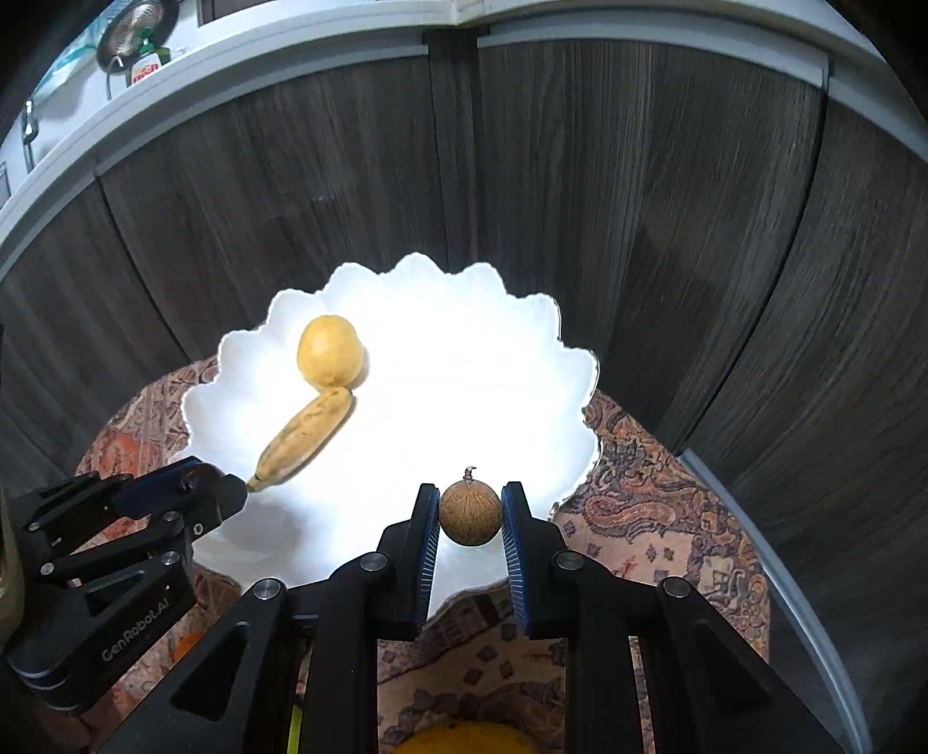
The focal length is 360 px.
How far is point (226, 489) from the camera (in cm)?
13.7
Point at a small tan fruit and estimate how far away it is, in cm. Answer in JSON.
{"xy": [468, 506], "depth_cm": 10.7}
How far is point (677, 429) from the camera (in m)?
0.284
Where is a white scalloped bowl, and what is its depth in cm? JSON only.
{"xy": [471, 378], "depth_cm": 27.6}
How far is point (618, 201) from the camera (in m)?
0.234
